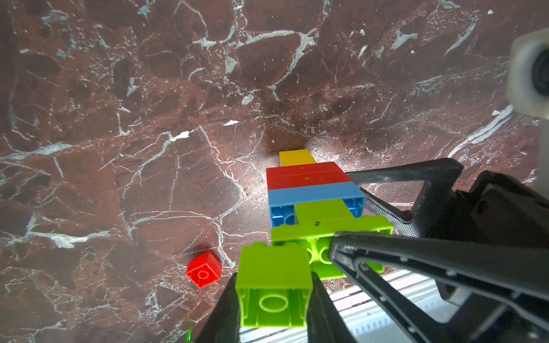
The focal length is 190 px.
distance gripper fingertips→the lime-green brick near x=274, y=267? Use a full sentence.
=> The gap between the jaw tips and the lime-green brick near x=274, y=267 is about 16 millimetres.
